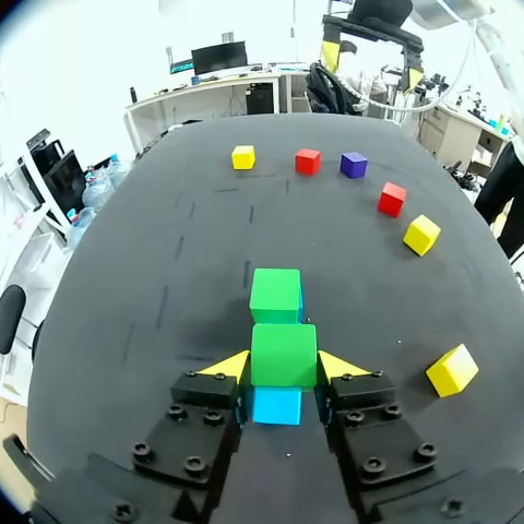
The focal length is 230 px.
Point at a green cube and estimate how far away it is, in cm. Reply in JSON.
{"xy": [284, 348], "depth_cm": 9.9}
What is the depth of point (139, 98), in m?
1.680
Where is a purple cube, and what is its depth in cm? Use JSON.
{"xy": [354, 164], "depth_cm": 30.5}
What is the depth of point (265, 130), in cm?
45.9
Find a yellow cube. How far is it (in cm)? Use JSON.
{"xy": [421, 234], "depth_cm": 21.7}
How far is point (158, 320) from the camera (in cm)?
19.3
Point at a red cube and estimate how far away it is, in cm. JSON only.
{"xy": [393, 197], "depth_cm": 25.2}
